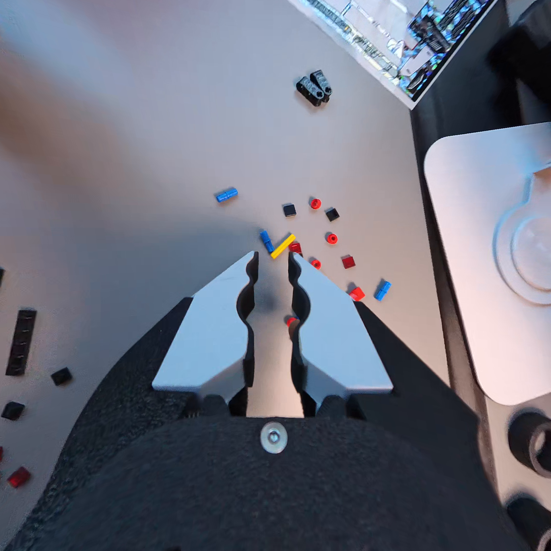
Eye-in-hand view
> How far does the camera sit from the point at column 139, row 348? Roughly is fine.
7 cm
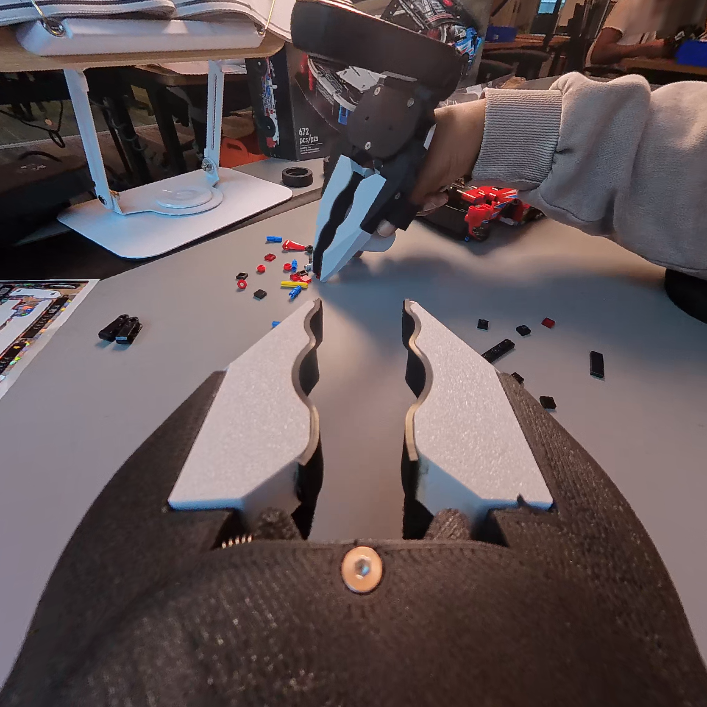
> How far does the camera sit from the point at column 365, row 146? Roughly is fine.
26 cm
